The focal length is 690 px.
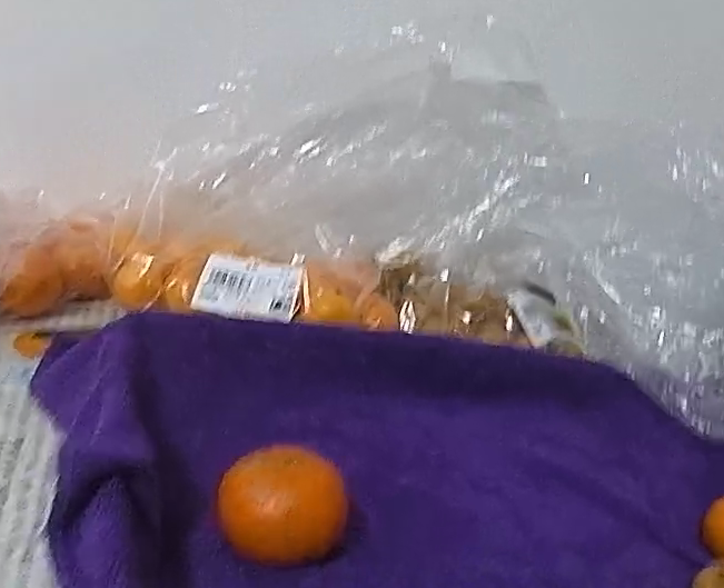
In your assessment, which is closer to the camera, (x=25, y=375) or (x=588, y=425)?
(x=25, y=375)

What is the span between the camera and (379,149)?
452mm

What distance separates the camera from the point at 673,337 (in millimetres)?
392

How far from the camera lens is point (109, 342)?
26.6cm

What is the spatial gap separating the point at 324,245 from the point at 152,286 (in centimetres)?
10.7

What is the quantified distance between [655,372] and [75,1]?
16.47 inches

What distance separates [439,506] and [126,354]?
0.14 metres

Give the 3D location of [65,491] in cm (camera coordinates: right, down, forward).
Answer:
(-8.0, 5.1, 16.5)

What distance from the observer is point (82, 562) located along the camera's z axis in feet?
0.51

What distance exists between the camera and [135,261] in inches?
15.09

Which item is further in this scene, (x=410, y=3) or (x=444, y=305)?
(x=410, y=3)

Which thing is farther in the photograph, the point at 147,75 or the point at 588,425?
the point at 147,75

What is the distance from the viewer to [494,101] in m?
0.47

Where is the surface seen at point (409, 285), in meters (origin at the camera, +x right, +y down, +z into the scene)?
(0.030, -0.006, 0.426)

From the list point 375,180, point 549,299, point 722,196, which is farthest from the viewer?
point 375,180

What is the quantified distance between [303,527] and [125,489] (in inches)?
2.19

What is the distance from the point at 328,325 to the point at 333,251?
0.10 metres

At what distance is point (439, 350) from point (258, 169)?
0.571 ft

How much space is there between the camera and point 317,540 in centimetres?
20.0

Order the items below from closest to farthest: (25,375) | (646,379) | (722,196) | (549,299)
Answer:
(25,375) → (722,196) → (646,379) → (549,299)

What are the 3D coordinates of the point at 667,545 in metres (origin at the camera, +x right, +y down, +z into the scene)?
(0.140, 0.102, 0.269)

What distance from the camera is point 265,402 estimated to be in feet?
0.97

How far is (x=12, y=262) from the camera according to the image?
1.057 ft
